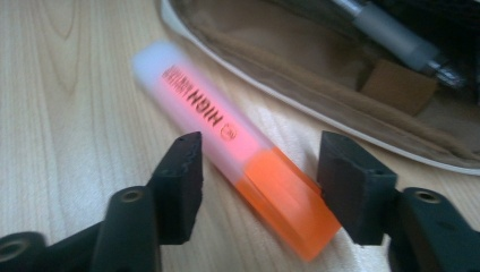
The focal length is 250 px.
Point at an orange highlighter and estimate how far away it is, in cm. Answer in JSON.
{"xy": [281, 192], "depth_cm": 9.4}
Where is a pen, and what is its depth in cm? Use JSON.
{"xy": [417, 53], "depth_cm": 10.7}
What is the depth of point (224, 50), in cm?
12.5
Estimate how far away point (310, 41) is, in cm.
12.7
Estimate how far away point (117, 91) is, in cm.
12.9
